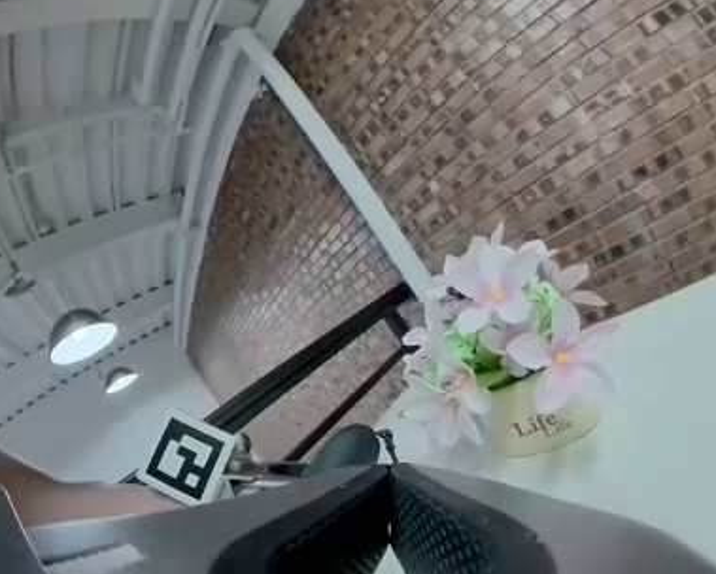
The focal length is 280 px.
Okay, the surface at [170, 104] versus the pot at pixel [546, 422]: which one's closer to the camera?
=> The pot at pixel [546, 422] sits closer.
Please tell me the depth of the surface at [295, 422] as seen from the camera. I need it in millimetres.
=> I'd say 2820 mm.
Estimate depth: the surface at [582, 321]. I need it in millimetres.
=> Maybe 853 mm.
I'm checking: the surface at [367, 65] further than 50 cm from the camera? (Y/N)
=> Y
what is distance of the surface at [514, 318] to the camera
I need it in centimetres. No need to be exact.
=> It's roughly 16 cm from the lens.
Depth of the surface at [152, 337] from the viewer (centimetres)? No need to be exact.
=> I'd say 468 cm.
